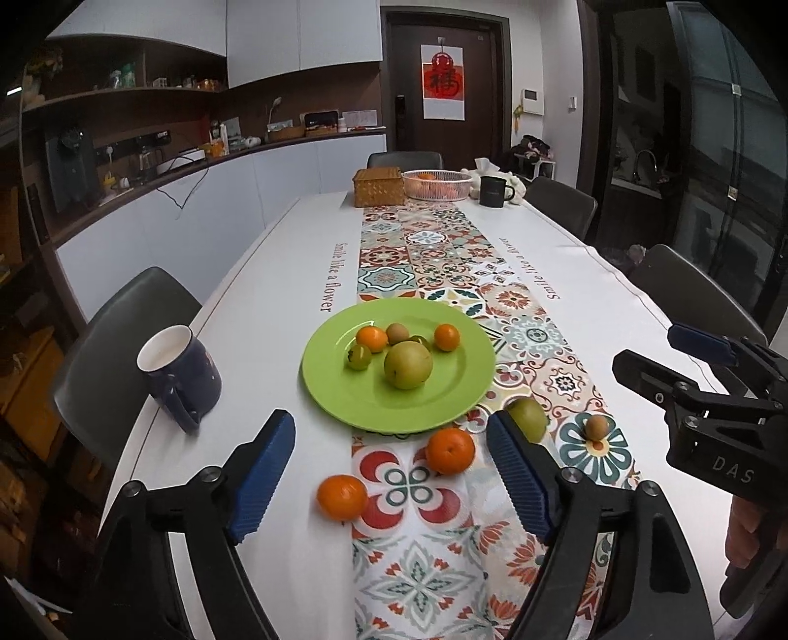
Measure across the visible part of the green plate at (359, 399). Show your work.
Real size ~ 21.6 cm
Opposite edges: (301, 366), (494, 366)
Size in the image = 494 - 301 = 193 px
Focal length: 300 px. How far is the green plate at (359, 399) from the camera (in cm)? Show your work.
Distance from the camera = focal length * real size / size in the image = 300 * 21.6 / 193 = 33.6 cm
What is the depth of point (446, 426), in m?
0.288
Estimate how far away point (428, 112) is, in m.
1.893
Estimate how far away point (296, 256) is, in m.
0.629
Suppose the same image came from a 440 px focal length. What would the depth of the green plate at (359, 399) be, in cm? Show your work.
Distance from the camera = focal length * real size / size in the image = 440 * 21.6 / 193 = 49.2 cm
